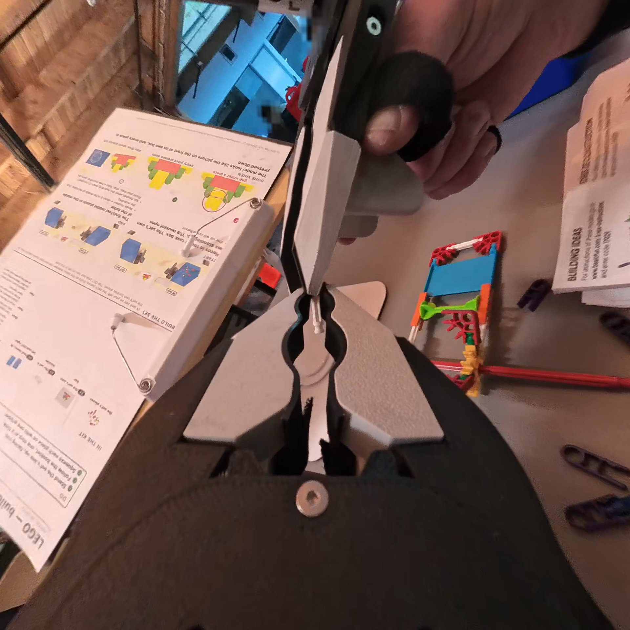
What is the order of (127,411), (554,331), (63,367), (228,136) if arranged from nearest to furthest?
(554,331)
(127,411)
(63,367)
(228,136)

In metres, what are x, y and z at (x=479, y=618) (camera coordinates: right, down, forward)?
(0.023, 0.042, 0.037)

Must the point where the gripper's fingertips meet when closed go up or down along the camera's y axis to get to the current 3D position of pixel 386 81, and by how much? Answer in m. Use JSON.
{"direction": "up", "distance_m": 0.076}

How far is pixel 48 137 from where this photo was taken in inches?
137.57

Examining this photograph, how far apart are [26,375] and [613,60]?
623 mm

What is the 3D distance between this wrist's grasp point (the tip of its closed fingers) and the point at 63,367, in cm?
27.4

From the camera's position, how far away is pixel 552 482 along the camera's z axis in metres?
0.14

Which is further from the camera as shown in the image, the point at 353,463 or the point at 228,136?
the point at 228,136

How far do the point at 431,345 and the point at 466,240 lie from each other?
11.6 centimetres

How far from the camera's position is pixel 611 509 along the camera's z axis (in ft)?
0.39

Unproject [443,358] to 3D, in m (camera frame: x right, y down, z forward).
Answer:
(0.108, 0.037, 0.224)

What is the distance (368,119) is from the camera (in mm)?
107

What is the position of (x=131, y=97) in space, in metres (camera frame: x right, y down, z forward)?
(-3.145, -3.730, 4.529)

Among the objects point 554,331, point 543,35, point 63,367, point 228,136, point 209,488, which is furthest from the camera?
point 228,136

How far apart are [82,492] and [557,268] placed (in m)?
0.39

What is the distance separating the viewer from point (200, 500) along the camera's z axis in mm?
49

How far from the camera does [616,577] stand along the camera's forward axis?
113mm

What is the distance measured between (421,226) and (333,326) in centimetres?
28.8

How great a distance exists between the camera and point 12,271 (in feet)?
1.01

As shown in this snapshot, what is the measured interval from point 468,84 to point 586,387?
0.18 m

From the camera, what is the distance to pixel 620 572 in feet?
0.37

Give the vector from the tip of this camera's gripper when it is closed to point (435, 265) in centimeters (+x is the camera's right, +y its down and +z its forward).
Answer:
(12.3, -3.5, 11.8)

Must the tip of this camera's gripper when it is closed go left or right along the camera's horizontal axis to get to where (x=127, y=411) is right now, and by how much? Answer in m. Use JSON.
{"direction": "left", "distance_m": 0.165}

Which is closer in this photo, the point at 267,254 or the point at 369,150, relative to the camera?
the point at 369,150

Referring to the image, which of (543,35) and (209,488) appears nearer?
(209,488)

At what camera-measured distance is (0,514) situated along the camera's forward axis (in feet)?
0.74
